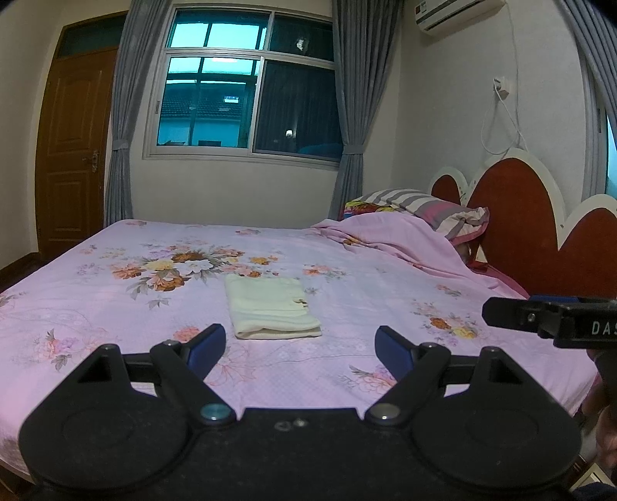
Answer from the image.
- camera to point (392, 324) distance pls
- 65.9 cm
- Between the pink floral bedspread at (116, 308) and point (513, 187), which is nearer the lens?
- the pink floral bedspread at (116, 308)
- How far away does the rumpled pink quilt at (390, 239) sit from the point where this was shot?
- 117.7 cm
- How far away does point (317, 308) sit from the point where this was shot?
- 70.1 cm
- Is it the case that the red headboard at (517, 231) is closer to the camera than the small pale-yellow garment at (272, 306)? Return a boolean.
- false
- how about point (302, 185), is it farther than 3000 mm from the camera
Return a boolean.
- false
